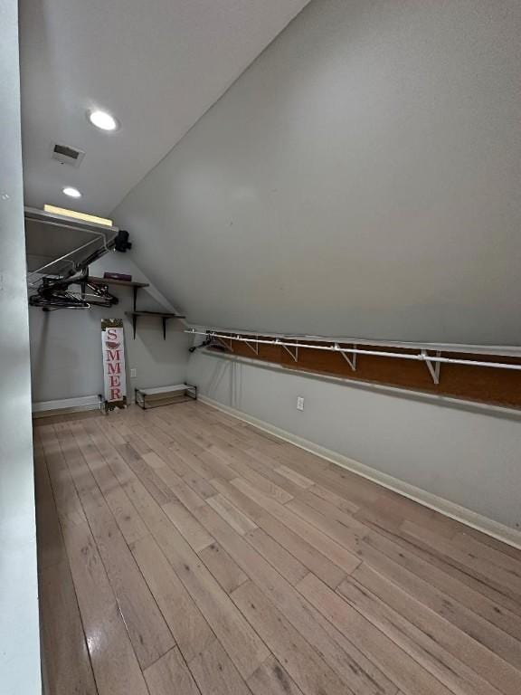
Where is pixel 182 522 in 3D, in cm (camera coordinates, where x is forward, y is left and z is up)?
(151, 45, -100)

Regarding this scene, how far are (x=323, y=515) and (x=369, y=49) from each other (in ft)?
7.05

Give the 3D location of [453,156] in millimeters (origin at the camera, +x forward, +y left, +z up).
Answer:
(962, -706, 699)

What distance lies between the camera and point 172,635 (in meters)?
0.97

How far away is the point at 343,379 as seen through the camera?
7.30 feet

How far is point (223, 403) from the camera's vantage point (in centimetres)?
344

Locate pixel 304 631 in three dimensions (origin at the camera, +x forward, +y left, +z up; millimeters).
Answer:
(1003, -167, -1080)

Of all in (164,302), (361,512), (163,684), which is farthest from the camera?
(164,302)

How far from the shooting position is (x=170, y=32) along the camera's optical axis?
95cm

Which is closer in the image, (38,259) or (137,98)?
(137,98)

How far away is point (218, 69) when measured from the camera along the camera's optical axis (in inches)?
42.4

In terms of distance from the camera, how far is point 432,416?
5.71 feet

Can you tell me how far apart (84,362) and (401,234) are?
347 centimetres

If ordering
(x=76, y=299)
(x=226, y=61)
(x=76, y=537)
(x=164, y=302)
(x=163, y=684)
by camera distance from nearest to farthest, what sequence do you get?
(x=163, y=684) < (x=226, y=61) < (x=76, y=537) < (x=76, y=299) < (x=164, y=302)

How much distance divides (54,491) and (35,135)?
2160 mm

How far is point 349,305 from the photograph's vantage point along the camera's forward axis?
183 centimetres

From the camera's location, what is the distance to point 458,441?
1639 millimetres

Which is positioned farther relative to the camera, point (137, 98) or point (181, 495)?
point (181, 495)

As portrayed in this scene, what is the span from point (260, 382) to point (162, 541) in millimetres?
1776

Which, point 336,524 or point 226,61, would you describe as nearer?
point 226,61

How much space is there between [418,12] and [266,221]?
977mm

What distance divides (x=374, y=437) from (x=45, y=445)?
2785 mm

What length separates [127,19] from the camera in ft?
3.02
